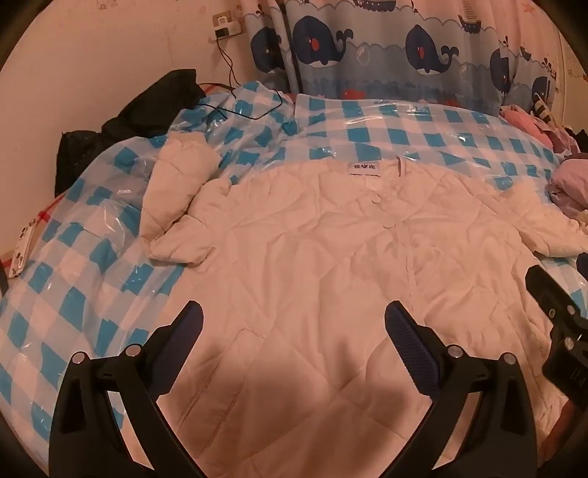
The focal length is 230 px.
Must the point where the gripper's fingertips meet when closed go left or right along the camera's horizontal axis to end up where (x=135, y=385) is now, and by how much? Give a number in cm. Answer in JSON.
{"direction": "left", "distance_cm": 4.6}

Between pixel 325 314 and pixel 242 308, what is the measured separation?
8.1 cm

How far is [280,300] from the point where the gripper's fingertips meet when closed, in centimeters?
9.0

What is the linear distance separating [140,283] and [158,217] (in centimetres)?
10.2

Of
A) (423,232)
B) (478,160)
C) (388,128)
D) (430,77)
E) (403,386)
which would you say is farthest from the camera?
(430,77)

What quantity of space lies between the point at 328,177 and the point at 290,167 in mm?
81

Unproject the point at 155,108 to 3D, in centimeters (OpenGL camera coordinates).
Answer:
(-33.2, 32.0, -41.3)

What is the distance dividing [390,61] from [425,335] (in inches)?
37.78

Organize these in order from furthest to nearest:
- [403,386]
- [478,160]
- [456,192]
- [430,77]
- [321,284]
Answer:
[430,77] → [478,160] → [456,192] → [321,284] → [403,386]

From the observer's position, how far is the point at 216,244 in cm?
29.2

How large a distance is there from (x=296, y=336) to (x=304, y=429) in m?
0.08

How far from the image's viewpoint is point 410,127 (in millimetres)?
513

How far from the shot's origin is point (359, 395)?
0.446 feet

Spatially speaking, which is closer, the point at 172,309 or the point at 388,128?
the point at 172,309

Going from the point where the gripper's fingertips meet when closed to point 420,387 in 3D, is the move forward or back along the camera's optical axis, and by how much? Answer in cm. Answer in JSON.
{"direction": "back", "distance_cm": 6.9}

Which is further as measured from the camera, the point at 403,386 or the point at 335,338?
the point at 335,338

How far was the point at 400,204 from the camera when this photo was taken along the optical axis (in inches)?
13.74

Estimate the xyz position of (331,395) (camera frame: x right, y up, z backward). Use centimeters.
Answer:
(3.1, -11.8, -14.1)

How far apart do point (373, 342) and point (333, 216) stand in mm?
185

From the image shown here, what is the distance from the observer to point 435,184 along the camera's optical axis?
1.193ft

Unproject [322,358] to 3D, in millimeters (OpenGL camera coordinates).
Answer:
(26, -97, -166)

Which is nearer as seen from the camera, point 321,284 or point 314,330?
point 314,330

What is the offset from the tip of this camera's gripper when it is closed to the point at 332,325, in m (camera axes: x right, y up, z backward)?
(0.036, -0.041, -0.057)

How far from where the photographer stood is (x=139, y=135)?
40.5 cm

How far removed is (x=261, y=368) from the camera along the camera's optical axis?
16.8cm

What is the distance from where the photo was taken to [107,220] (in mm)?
305

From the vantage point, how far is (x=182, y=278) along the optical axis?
27.1 cm
